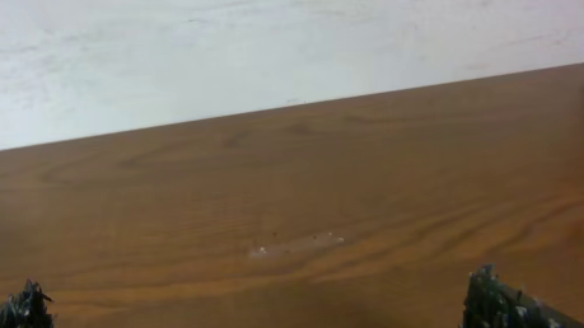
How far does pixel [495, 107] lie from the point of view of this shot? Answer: 571 millimetres.
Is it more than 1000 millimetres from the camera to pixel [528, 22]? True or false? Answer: False.
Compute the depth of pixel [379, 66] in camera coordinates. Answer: 625 millimetres.
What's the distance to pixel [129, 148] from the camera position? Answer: 550 millimetres.
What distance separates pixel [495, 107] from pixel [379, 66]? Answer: 163 millimetres.
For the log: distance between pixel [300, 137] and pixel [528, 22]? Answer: 383 millimetres.
